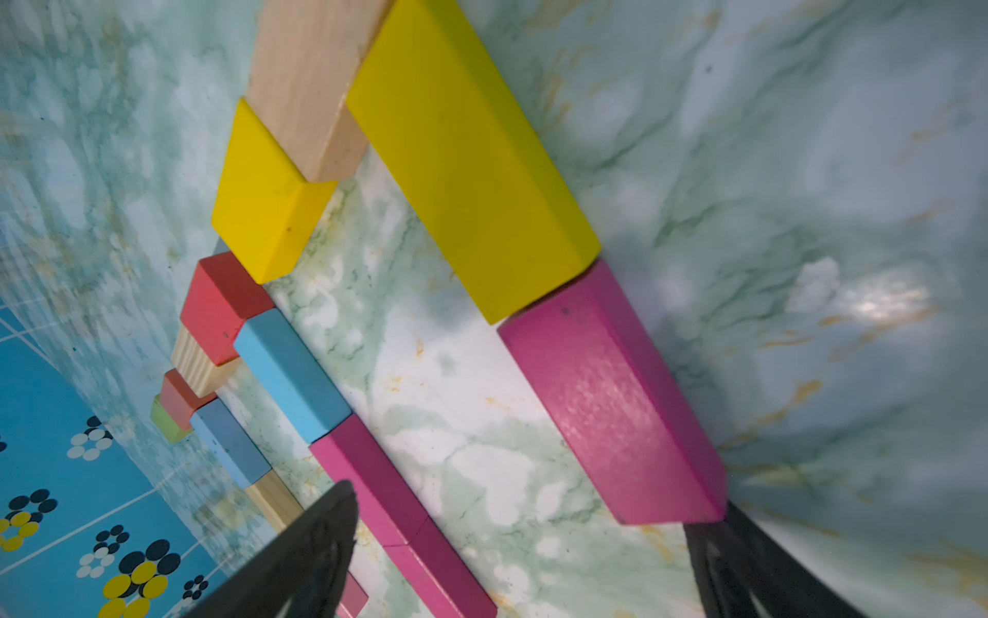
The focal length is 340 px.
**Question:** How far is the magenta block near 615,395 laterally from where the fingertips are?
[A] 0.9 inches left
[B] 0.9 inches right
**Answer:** B

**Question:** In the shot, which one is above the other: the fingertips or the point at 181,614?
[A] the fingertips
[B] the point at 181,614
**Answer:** A

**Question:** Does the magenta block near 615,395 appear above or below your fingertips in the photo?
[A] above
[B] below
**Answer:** A

